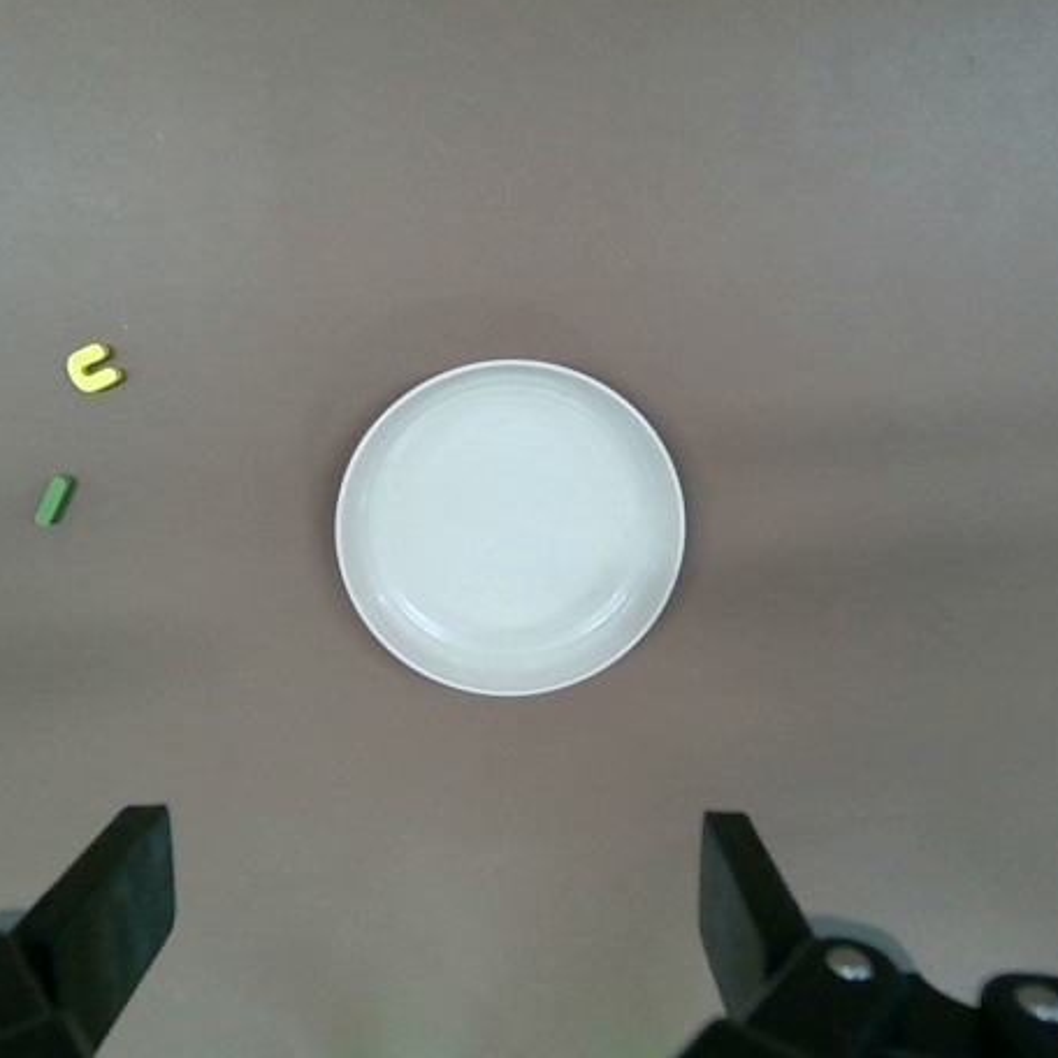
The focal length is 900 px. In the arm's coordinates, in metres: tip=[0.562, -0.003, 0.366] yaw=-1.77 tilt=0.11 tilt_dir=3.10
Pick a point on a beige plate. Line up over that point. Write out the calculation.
Beige plate: at (509, 527)
Spot straight below the gripper: (467, 466)
Offset right in the image: about 0.024 m
Offset up in the image: about -0.038 m
Image right, in the arm's axes = (cos(yaw), sin(yaw)) = (cos(-1.77), sin(-1.77)) = (-0.198, -0.980)
Image up, in the arm's axes = (-sin(yaw), cos(yaw)) = (0.980, -0.198)
Move = offset right * image right + offset up * image up = 0.024 * (-0.198, -0.980) + (-0.038) * (0.980, -0.198) = (-0.042, -0.016) m
Target = tip + move = (0.562, -0.003) + (-0.042, -0.016) = (0.520, -0.019) m
Length of the move = sqrt((-0.042)^2 + (-0.016)^2) = 0.045 m
Lined up before the move (within 0.02 m)? 0.045 >= 0.02, so no
